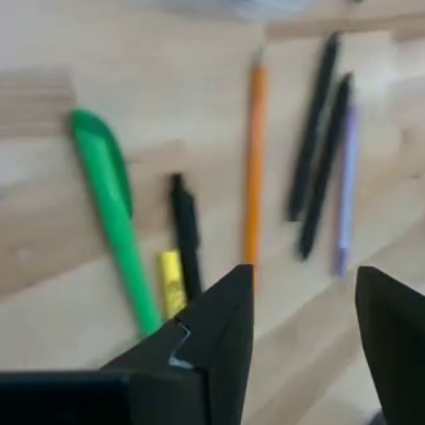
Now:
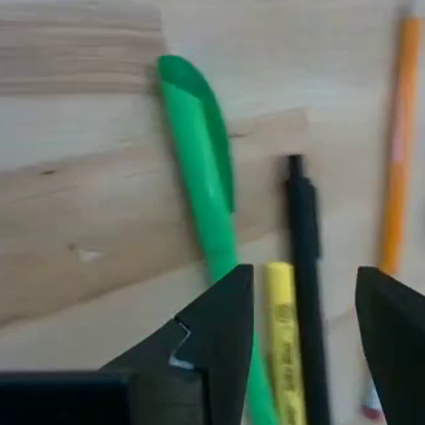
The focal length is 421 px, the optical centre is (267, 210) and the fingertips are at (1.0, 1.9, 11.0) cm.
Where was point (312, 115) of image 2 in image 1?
[188, 144]
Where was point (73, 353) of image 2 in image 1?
[20, 330]
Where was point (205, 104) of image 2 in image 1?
[107, 142]
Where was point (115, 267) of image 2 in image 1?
[45, 262]
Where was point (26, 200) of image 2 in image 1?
out of view
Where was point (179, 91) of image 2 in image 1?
[88, 134]
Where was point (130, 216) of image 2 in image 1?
[54, 224]
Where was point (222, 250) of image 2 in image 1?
[125, 245]
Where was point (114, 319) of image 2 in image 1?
[47, 300]
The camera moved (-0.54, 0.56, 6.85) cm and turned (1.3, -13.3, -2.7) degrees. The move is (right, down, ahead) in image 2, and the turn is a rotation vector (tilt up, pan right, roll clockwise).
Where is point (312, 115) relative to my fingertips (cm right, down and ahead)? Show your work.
In image 1: (188, 144)
Lens distortion: small
Without the rotation = (188, 144) rotated by (-1.3, 13.3, 2.7) degrees = (290, 153)
Shift in y = 153 - 115 = 38 px
Pixels from centre = 153 - 210 = -57 px
Depth = (focal length · move down - pixels from centre · move ahead) / shift = (421 · 0.56 - (-57) · 6.85) / 38 = (235.76 - (-390.45)) / 38 = 626.21 / 38 = 16.5 cm
Right of the camera = (x - centre x) · depth / focal length = (312 - 267) · 16.5 / 421 = 1.8 cm
Down from the camera = (y - centre y) · depth / focal length = (115 - 210) · 16.5 / 421 = -3.7 cm
Offset = (right, down, depth) - fingertips = (1.8, -3.7, 16.5) - (1.0, 1.9, 11.0) = (0.8, -5.6, 5.5) cm
Between the fingers? no
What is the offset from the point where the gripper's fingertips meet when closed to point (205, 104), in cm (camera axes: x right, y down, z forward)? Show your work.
In image 1: (107, 142)
Lens distortion: small
Without the rotation = (107, 142) rotated by (-1.3, 13.3, 2.7) degrees = (215, 151)
Shift in y = 151 - 104 = 47 px
Pixels from centre = 151 - 210 = -59 px
Depth = (focal length · move down - pixels from centre · move ahead) / shift = (421 · 0.56 - (-59) · 6.85) / 47 = (235.76 - (-404.15)) / 47 = 639.91 / 47 = 13.6 cm
Right of the camera = (x - centre x) · depth / focal length = (205 - 267) · 13.6 / 421 = -2.0 cm
Down from the camera = (y - centre y) · depth / focal length = (104 - 210) · 13.6 / 421 = -3.4 cm
Offset = (right, down, depth) - fingertips = (-2.0, -3.4, 13.6) - (1.0, 1.9, 11.0) = (-3.0, -5.3, 2.6) cm
Between the fingers? no
